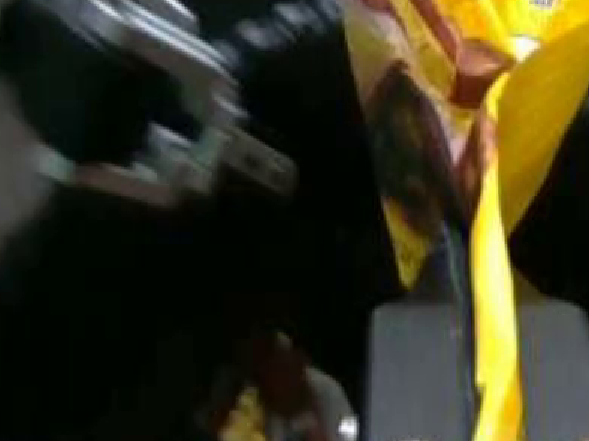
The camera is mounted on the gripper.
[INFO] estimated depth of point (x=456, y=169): 12.7 cm
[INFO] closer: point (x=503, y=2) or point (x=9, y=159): point (x=503, y=2)
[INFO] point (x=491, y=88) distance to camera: 12.4 cm
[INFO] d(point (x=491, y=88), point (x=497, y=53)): 0.5 cm
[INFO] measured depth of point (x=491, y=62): 12.5 cm
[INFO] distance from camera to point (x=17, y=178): 74.6 cm
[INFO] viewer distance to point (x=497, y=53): 12.5 cm
